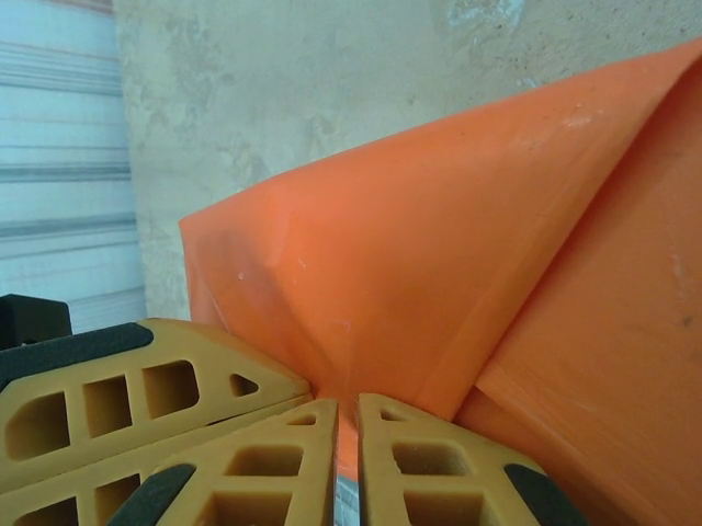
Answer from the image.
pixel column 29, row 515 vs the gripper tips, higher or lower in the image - lower
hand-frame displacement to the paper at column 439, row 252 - 0.014 metres right, 0.043 metres up, 0.007 metres back
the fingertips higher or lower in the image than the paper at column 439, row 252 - lower
